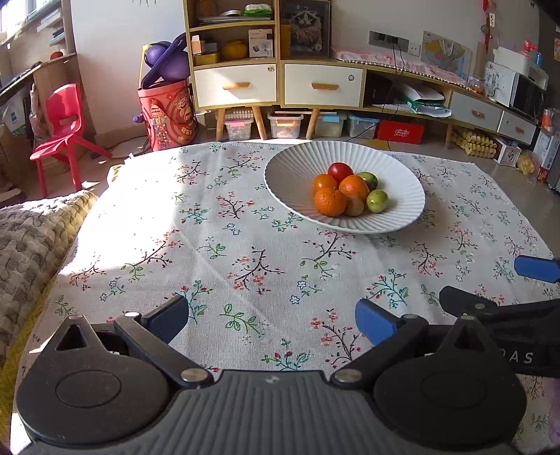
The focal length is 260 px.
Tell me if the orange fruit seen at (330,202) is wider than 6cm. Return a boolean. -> False
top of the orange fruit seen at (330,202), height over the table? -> 4.7cm
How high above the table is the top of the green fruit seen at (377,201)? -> 4.1cm
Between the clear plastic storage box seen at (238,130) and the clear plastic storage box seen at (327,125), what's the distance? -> 43.8cm
